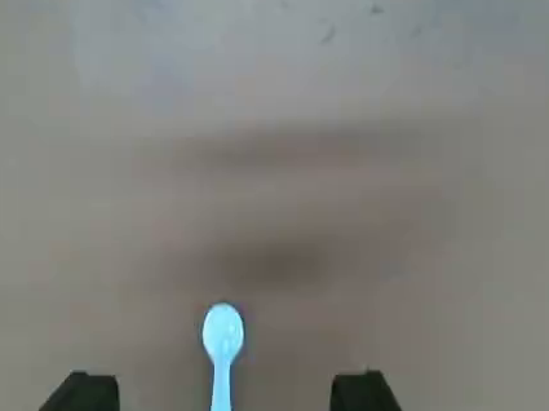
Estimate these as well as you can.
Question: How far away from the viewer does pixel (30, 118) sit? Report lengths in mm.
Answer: 355mm

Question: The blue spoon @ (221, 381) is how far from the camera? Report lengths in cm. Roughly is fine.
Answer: 41cm

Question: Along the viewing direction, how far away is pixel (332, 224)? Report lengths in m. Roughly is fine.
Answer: 0.38m

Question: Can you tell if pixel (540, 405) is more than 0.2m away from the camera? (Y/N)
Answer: Y

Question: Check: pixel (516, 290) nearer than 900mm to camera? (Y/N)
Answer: Y

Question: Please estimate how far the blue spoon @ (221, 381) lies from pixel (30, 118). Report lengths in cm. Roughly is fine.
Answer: 25cm

